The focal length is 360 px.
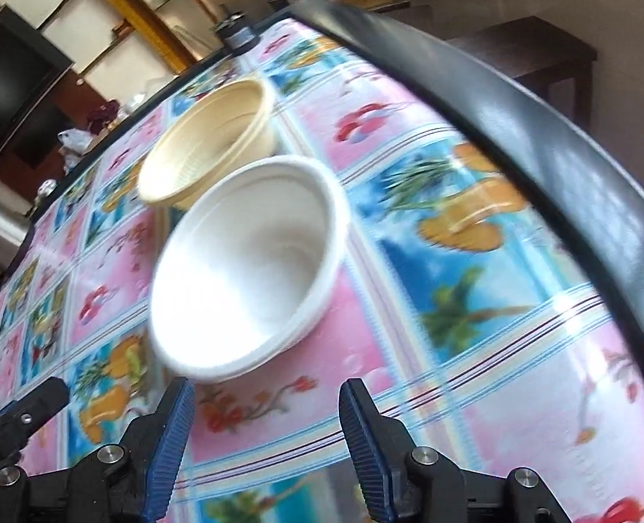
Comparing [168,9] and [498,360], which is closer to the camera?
[498,360]

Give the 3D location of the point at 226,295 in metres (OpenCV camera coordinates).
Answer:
(-0.060, 0.022, 0.223)

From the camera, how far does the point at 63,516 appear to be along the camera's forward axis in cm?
4.8

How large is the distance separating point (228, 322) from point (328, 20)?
432 millimetres

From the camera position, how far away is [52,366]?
0.289 metres

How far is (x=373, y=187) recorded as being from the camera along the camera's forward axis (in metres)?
0.224

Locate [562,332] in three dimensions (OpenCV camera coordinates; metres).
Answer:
(0.108, 0.027, 0.132)

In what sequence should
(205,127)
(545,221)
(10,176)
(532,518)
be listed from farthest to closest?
1. (10,176)
2. (205,127)
3. (545,221)
4. (532,518)

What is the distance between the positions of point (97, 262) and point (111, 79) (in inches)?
87.98

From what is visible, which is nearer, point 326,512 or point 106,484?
point 106,484

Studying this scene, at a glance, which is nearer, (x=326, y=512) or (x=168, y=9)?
(x=326, y=512)

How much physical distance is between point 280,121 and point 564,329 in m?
0.280

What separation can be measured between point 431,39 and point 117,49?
2.292 metres

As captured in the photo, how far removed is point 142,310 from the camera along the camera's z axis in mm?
265

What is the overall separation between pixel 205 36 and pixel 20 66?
1.197 m

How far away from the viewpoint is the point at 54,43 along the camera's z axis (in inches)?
58.16

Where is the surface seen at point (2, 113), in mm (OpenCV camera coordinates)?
(-2022, -1088, 1530)

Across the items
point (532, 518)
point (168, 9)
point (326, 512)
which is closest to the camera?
point (532, 518)

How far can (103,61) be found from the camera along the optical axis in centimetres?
175.0

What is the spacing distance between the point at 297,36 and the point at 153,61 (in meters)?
2.049

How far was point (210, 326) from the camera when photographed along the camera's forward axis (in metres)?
0.202

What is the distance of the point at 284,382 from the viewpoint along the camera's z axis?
7.23 inches

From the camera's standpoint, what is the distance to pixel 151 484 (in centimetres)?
6.1
